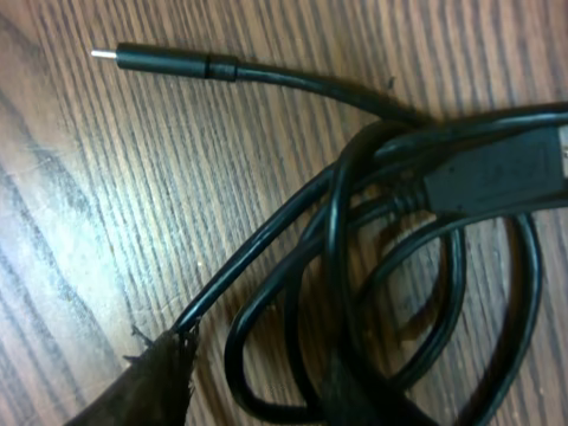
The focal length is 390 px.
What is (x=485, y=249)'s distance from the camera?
4.01 inches

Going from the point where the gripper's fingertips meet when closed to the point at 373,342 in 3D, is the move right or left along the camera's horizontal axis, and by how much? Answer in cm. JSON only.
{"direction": "right", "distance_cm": 3.0}

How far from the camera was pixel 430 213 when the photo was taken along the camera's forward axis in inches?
3.99

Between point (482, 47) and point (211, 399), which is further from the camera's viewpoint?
point (211, 399)

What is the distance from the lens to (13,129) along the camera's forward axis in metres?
0.115

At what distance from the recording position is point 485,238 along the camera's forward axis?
0.102m

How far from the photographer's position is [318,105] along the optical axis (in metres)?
0.103

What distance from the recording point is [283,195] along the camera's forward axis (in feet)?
0.351

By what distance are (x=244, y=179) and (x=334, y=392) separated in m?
0.058

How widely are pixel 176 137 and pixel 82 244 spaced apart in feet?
0.151

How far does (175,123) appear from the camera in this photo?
108mm

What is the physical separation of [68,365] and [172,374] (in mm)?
75

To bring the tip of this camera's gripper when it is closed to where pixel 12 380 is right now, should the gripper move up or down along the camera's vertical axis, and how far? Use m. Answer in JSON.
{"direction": "down", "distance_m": 0.023}

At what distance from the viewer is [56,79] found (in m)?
0.111

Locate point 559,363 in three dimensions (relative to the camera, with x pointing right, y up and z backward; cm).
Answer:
(7.1, -3.9, -10.3)

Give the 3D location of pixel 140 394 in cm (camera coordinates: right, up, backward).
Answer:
(-2.3, -3.0, -6.1)

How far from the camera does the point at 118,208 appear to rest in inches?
4.47

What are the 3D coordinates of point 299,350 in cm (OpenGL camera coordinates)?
(0.4, -3.9, -11.0)

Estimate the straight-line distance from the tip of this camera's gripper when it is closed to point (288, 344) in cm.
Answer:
1.6

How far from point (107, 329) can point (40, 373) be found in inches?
1.23

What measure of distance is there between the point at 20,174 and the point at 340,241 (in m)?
0.102

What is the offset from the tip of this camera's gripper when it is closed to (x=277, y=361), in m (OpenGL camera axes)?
(0.004, -0.009, -0.018)
